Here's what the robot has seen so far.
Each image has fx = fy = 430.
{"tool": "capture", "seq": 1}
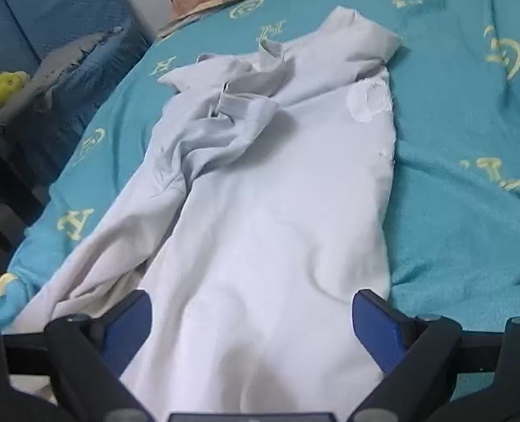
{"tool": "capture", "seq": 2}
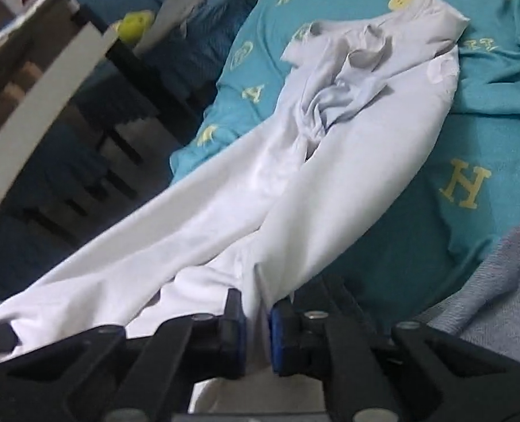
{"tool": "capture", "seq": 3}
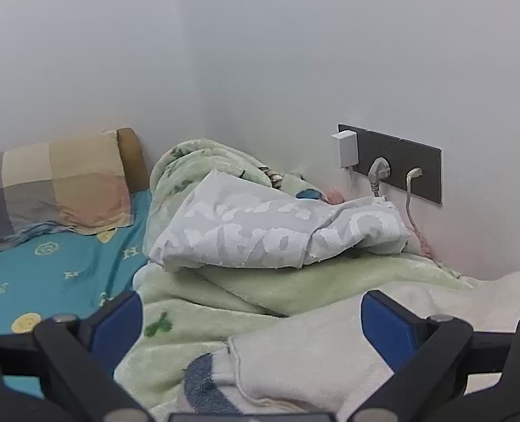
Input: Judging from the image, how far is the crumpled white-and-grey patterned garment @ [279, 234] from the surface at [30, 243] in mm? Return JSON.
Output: {"value_mm": 1009}
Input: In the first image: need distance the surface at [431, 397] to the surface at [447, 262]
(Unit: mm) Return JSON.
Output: {"value_mm": 170}
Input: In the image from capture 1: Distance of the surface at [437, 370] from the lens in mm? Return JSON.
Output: {"value_mm": 70}
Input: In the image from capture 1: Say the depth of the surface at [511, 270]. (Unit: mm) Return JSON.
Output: {"value_mm": 193}
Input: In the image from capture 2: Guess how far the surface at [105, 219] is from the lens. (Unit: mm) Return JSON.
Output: {"value_mm": 1744}
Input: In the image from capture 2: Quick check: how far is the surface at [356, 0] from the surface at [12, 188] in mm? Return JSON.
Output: {"value_mm": 1128}
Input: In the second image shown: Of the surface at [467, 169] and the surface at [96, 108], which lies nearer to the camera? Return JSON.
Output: {"value": "surface at [467, 169]"}
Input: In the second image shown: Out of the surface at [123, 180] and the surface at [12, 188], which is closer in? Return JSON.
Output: {"value": "surface at [12, 188]"}
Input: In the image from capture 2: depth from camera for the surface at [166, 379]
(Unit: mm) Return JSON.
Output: {"value_mm": 69}
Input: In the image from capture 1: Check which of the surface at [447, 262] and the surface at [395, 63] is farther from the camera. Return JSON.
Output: {"value": "surface at [395, 63]"}
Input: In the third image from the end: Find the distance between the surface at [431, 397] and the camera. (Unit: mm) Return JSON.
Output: {"value_mm": 66}
